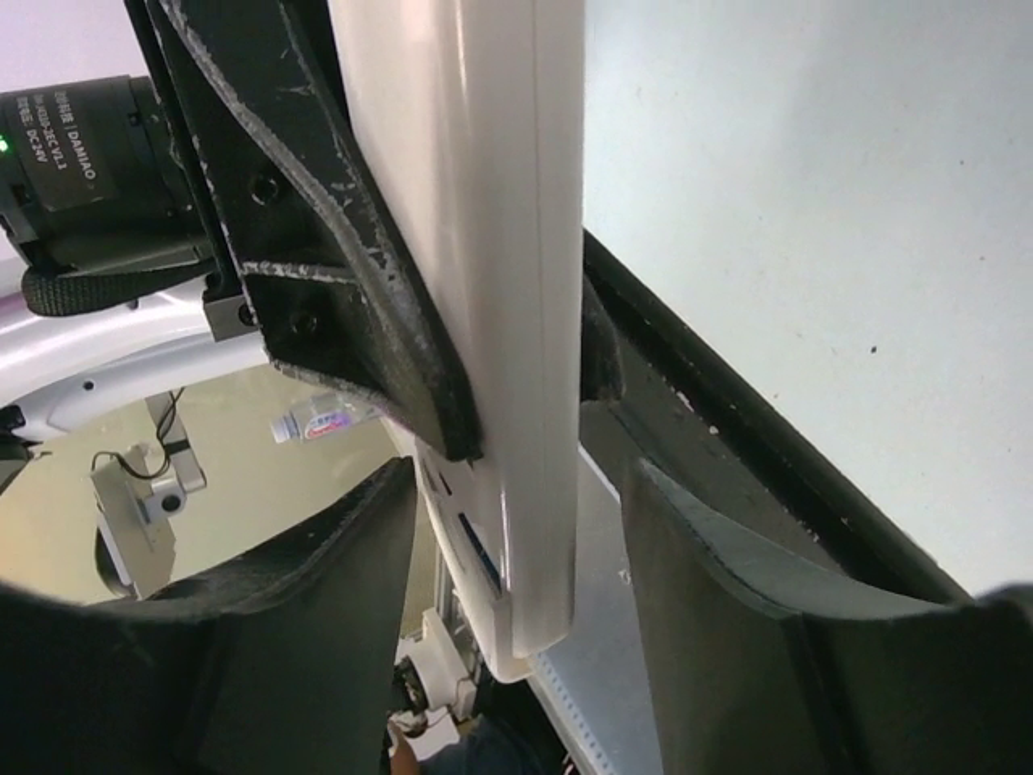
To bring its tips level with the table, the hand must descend 18.6 cm.
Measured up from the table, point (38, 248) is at 27.4 cm.
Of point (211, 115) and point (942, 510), point (211, 115) is higher.
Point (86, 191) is 25.7 cm above the table.
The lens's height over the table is 24.4 cm.
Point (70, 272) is 26.9 cm above the table.
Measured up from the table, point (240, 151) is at 22.3 cm.
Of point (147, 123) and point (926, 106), point (926, 106) is lower.
